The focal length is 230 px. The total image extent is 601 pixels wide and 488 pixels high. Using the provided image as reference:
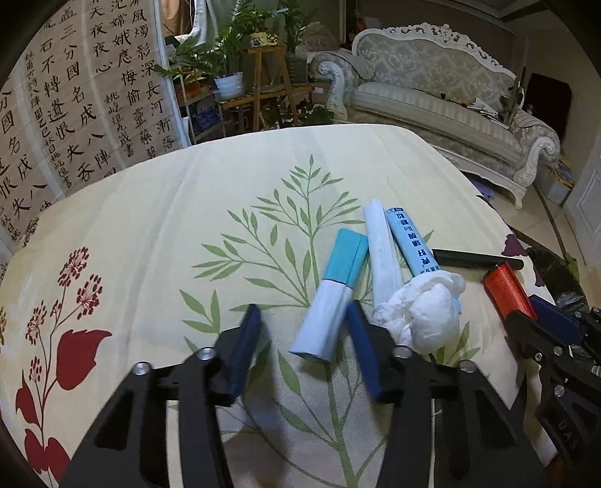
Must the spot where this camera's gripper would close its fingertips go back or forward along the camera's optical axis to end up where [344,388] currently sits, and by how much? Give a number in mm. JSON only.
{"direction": "back", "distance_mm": 31}

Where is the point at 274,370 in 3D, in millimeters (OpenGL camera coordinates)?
(-15, -61, -107)

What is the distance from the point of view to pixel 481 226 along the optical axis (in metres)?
0.165

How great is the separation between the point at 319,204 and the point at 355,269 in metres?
0.072

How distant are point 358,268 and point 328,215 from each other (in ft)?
0.186

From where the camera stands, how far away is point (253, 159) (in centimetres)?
23.9

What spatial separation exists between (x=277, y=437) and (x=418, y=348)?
3.11 inches

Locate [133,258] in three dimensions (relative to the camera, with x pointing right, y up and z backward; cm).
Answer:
(-14.2, -0.5, -15.5)

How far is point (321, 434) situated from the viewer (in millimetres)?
85

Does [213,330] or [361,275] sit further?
[361,275]

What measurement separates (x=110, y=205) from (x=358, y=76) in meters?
1.691

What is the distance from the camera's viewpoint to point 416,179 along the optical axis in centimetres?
20.7

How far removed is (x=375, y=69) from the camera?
147.3 cm

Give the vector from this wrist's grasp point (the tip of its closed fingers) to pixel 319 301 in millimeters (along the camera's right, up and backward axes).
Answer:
(8, 9, 9)

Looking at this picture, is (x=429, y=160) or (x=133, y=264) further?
(x=429, y=160)

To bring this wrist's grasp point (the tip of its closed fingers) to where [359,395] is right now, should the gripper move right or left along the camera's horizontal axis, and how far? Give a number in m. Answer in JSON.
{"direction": "right", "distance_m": 0.028}

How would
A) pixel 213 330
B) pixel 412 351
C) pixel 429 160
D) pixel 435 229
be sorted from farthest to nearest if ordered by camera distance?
pixel 429 160, pixel 435 229, pixel 213 330, pixel 412 351

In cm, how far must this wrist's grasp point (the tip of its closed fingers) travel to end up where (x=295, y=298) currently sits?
0.9

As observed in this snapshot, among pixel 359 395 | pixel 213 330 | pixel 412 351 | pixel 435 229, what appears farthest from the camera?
pixel 435 229

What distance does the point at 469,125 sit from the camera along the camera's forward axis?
1003mm

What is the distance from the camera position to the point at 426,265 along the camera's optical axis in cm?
13.6

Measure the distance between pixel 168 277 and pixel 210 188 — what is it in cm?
10.4

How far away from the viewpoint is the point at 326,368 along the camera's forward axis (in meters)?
0.107

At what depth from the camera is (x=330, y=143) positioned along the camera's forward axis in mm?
259

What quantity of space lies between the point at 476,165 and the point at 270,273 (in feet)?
5.527

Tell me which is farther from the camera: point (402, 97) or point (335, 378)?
point (402, 97)

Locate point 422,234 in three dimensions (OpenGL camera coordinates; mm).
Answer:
(91, 14, -161)
